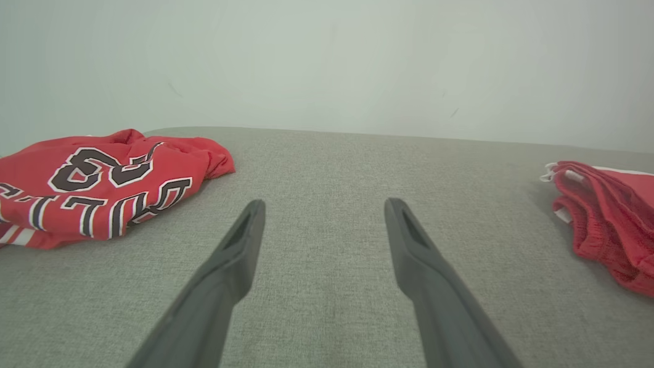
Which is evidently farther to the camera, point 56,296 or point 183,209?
point 183,209

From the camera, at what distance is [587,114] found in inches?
24.90

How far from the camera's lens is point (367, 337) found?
0.185 metres

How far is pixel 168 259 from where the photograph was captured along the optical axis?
22.6 centimetres

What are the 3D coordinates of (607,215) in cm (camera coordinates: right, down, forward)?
(22.4, 2.5, 23.3)

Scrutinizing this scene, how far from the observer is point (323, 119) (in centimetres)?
63.4

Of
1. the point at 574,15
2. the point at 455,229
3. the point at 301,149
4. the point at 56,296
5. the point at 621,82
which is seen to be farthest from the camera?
the point at 621,82

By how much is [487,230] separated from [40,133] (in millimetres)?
887

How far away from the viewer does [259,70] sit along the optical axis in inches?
23.12

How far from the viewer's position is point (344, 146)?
41.6 centimetres

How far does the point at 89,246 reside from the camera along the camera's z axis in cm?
23.5

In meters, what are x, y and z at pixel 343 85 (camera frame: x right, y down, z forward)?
(0.032, -0.195, 0.603)

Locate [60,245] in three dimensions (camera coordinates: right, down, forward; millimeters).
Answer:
(-221, 51, 233)

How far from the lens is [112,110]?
61.8cm

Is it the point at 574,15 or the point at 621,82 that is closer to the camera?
the point at 574,15

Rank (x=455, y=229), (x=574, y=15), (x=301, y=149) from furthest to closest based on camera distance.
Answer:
(x=574, y=15), (x=301, y=149), (x=455, y=229)

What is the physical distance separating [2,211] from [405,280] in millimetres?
279

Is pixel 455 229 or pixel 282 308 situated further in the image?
pixel 455 229

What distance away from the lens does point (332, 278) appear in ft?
0.716

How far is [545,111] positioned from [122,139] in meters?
0.764

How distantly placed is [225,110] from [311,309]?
52.6 cm

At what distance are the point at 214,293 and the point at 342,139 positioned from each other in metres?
0.387

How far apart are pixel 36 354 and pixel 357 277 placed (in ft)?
0.692
